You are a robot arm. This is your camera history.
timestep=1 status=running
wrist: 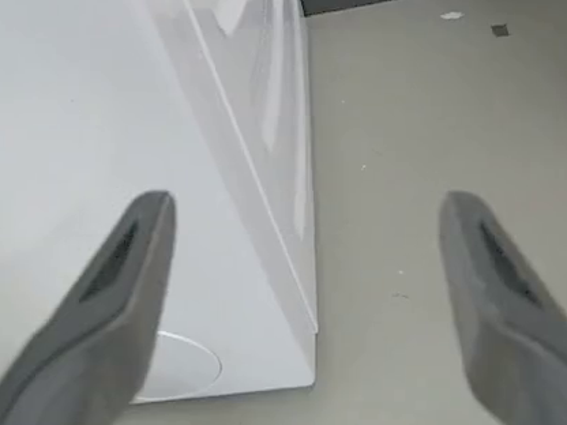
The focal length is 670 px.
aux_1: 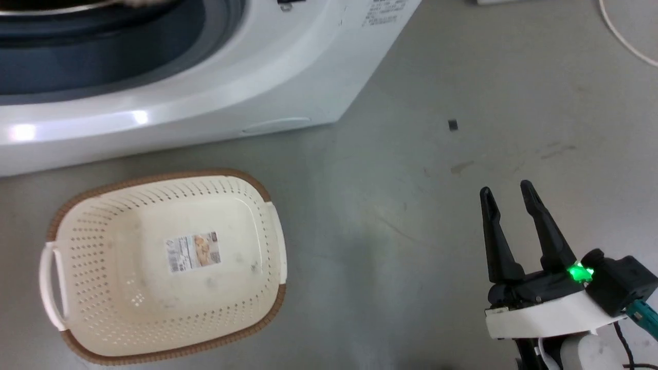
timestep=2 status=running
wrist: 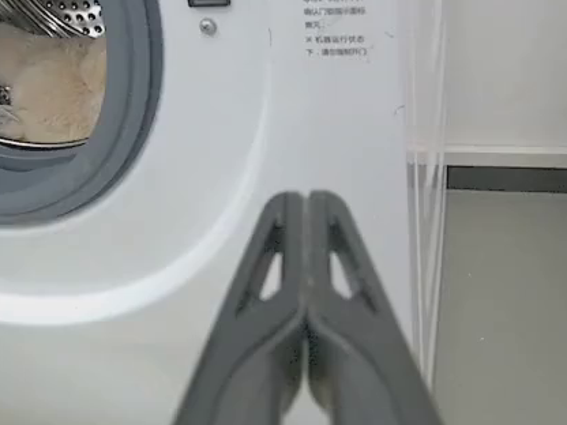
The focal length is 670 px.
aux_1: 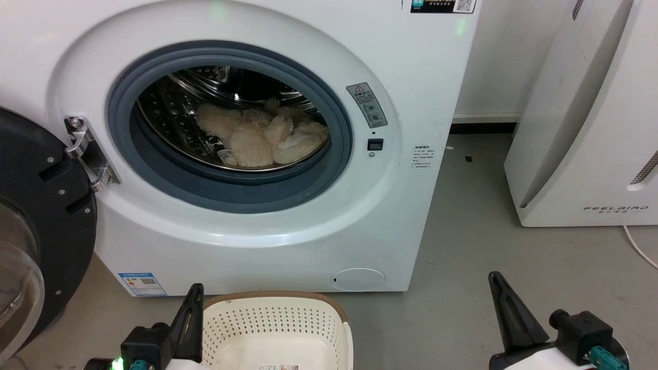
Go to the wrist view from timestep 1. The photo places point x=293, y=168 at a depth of 54 centimetres.
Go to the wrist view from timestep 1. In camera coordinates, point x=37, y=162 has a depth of 31 centimetres.
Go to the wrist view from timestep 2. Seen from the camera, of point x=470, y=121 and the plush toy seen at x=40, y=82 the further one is point x=470, y=121.
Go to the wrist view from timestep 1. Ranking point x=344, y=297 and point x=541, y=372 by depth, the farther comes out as point x=344, y=297.
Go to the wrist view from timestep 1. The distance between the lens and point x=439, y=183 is 62 centimetres.
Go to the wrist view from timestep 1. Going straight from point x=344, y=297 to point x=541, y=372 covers 50 centimetres.
